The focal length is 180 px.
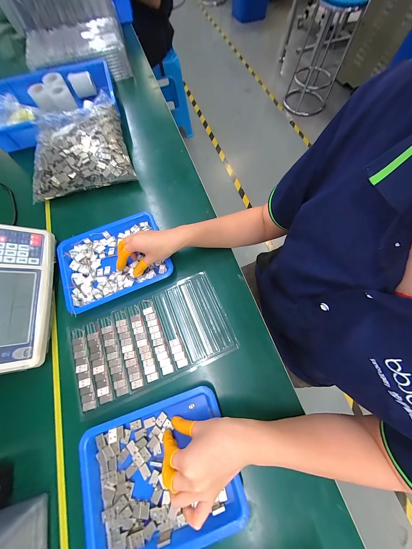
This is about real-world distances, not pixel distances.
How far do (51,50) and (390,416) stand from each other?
1168 millimetres

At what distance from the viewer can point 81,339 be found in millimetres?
346

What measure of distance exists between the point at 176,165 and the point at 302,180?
1.168 ft

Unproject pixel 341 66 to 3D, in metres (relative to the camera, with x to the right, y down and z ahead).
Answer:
(1.245, -1.912, 1.685)

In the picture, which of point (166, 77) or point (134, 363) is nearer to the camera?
point (134, 363)

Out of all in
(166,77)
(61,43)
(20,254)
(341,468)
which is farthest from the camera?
(166,77)

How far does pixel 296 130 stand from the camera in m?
1.747

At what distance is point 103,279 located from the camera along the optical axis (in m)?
0.380

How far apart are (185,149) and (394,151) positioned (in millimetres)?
491

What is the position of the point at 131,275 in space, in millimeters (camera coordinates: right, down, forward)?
(-157, 3, 386)

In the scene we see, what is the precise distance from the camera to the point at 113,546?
0.250 m

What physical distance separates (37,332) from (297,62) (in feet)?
9.833

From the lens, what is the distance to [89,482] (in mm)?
272

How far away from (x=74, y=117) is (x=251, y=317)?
0.640 meters

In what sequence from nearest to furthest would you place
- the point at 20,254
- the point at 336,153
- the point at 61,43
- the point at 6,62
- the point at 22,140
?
1. the point at 336,153
2. the point at 20,254
3. the point at 22,140
4. the point at 61,43
5. the point at 6,62

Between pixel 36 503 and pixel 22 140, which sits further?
pixel 22 140

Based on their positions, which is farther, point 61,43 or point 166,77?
point 166,77

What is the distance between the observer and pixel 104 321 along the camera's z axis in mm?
358

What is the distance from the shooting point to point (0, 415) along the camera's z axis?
0.315m

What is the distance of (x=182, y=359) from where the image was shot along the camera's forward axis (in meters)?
0.331

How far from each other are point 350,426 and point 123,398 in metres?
0.357

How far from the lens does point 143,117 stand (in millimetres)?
627

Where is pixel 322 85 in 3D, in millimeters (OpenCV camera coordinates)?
(1099, -1788, 1737)
